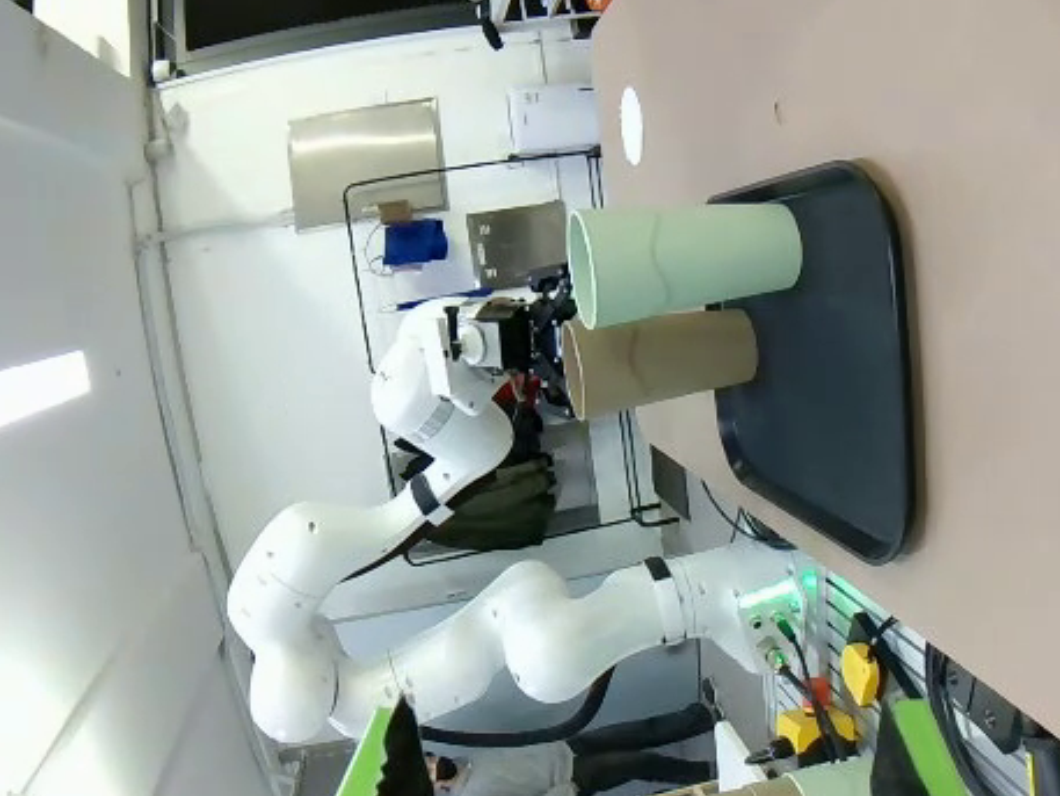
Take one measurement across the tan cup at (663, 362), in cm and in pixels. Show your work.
Physical size: about 16.4 cm
Endpoints: (568, 370), (757, 355)
Size in pixels = sqrt((757 - 568)^2 + (370 - 355)^2) = 190 px
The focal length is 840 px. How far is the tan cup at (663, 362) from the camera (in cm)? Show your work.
Depth = focal length * physical size / size in pixels = 840 * 16.4 / 190 = 72.5 cm
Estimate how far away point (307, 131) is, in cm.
376.7
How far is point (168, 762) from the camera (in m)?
3.032
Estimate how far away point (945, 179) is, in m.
0.400
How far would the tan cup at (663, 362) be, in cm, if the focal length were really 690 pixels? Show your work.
Depth = focal length * physical size / size in pixels = 690 * 16.4 / 190 = 59.6 cm
